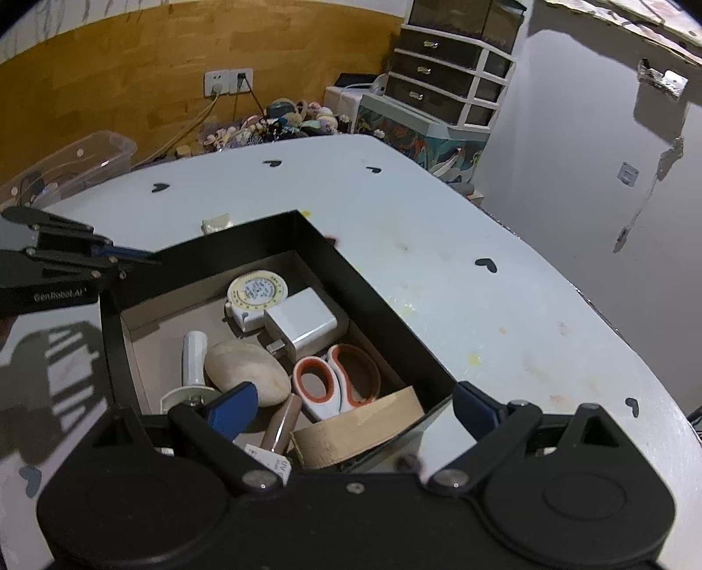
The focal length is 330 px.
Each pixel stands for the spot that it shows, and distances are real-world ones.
[INFO] the spot at pixel (417, 326) distance from the spot at pixel (223, 204): 11.0 in.
[INFO] the spot at pixel (567, 535) distance from the spot at pixel (515, 93): 44.7 in.
[INFO] the spot at pixel (133, 272) distance from the spot at pixel (301, 387): 6.1 in.
[INFO] farther from lens, the spot at pixel (223, 204) or the spot at pixel (567, 535): The spot at pixel (223, 204).
[INFO] the spot at pixel (133, 272) or the spot at pixel (127, 172) farther away: The spot at pixel (127, 172).
[INFO] the spot at pixel (301, 387) distance from viewpoint: 8.6 in.
[INFO] distant one of the spot at pixel (417, 326), the spot at pixel (515, 93): The spot at pixel (515, 93).
